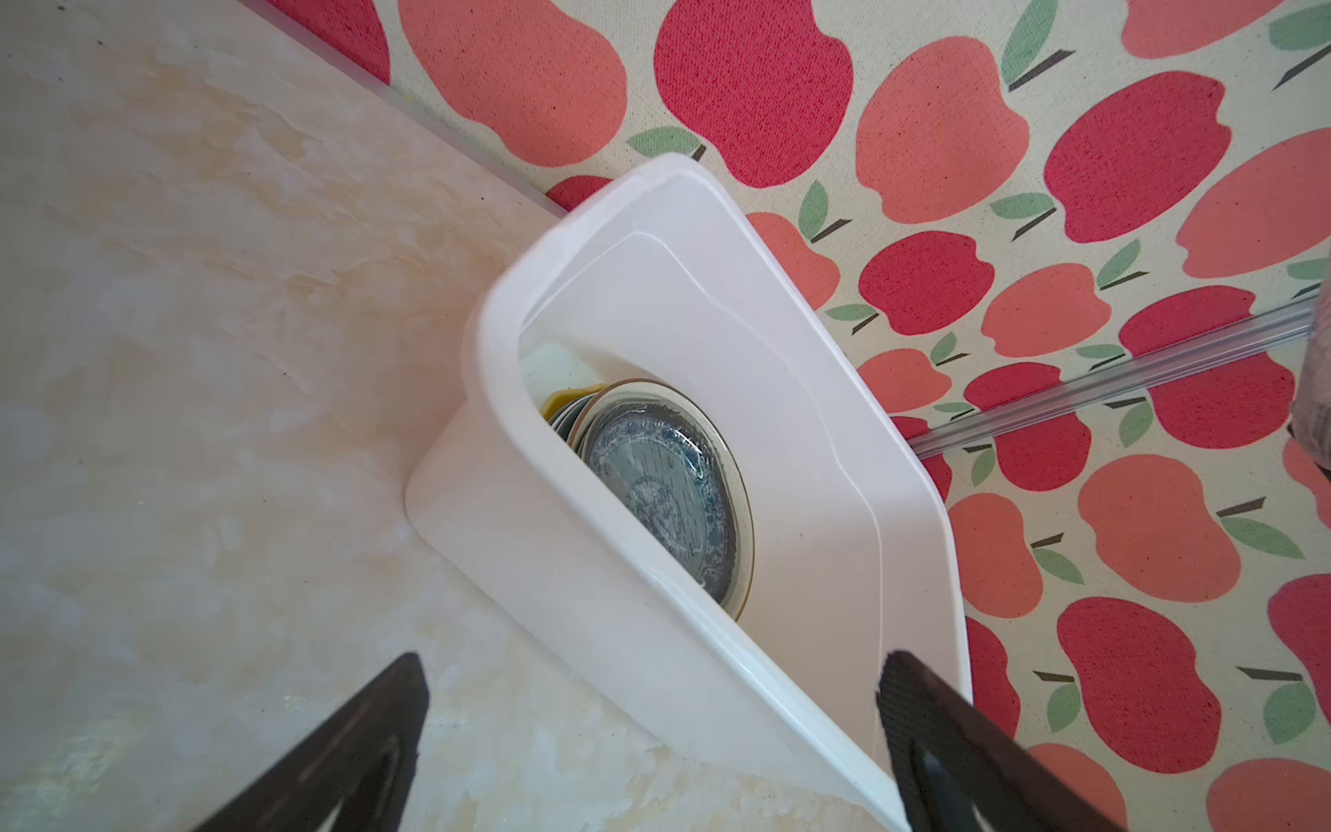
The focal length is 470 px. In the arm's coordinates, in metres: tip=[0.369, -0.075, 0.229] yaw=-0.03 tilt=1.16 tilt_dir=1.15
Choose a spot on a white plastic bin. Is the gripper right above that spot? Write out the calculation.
White plastic bin: at (649, 290)
Where the gripper would land: (376, 691)
Gap right in the image ≈ 0.088 m
Gap up in the image ≈ 0.236 m
Image right, in the arm's axes = (cos(yaw), sin(yaw)) = (cos(-0.03), sin(-0.03)) = (1.000, -0.030)
Image up, in the arm's axes = (-sin(yaw), cos(yaw)) = (0.030, 1.000)
Move = gap right * image right + gap up * image up = 0.088 * (1.000, -0.030) + 0.236 * (0.030, 1.000) = (0.095, 0.233) m
Goal = tip + move = (0.369, -0.075) + (0.095, 0.233) = (0.464, 0.158) m
Distance to move = sqrt(0.095^2 + 0.233^2) = 0.252 m
Lined up (within 0.02 m)? 0.252 >= 0.02, so no
